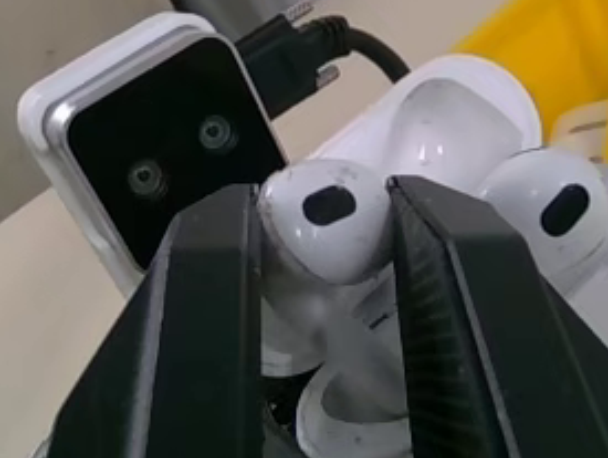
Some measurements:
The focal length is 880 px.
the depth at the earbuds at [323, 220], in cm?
9.6 centimeters.
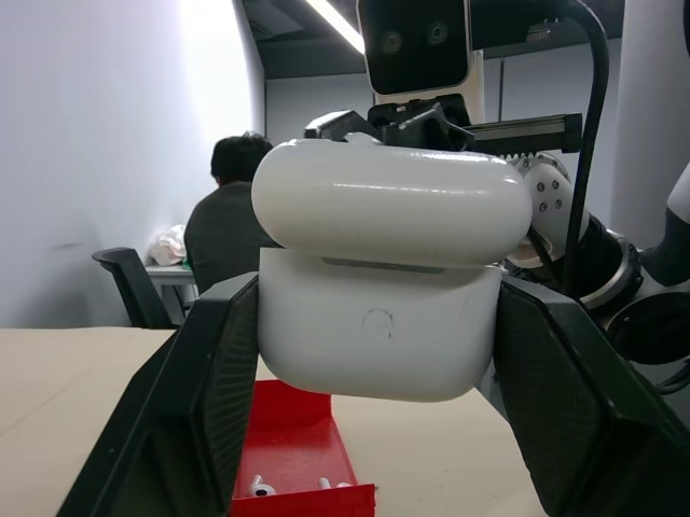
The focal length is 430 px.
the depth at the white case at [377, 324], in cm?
8.5 centimeters.
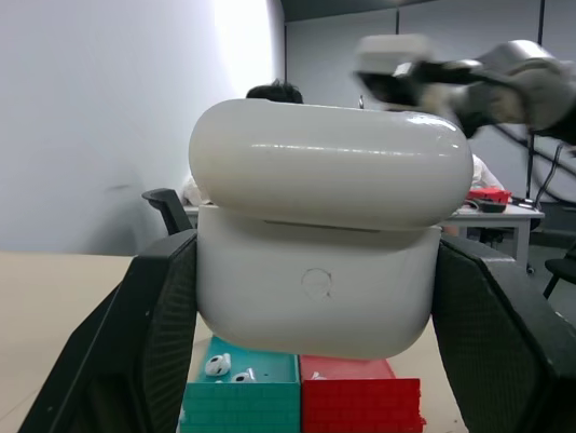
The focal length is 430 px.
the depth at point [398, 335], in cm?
8.6 centimeters.
